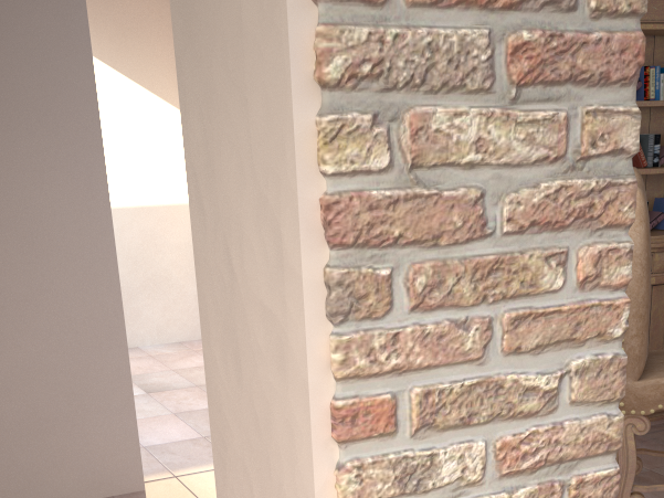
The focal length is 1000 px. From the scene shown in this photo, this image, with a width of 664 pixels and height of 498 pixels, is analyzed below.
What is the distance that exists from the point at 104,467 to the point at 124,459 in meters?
0.08

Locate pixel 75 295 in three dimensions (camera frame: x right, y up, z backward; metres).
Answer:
(-0.96, -0.18, -3.91)

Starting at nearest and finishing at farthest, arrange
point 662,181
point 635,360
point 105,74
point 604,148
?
point 604,148 < point 635,360 < point 662,181 < point 105,74

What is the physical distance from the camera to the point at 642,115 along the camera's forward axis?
4911 millimetres

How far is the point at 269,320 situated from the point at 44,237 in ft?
9.22

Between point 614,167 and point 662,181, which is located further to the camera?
point 662,181

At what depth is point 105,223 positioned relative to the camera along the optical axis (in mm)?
3942

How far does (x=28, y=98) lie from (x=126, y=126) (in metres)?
3.12

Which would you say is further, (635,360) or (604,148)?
(635,360)

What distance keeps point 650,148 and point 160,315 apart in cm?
363

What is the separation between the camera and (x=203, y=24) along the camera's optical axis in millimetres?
1317

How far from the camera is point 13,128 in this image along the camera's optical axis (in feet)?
12.5

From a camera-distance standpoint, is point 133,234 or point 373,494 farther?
point 133,234

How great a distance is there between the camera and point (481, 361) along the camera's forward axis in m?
1.21

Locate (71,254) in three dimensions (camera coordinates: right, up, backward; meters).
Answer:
(-0.96, -0.03, -3.90)

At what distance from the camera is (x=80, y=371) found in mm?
3933

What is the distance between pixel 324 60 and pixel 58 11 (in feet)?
9.71

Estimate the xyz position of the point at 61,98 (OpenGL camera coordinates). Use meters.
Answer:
(-0.95, 0.50, -3.85)

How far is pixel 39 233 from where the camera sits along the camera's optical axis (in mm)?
3847

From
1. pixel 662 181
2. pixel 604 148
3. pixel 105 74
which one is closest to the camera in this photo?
pixel 604 148

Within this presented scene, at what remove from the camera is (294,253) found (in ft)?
3.70

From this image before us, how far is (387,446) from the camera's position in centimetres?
117

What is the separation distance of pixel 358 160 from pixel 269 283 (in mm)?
189
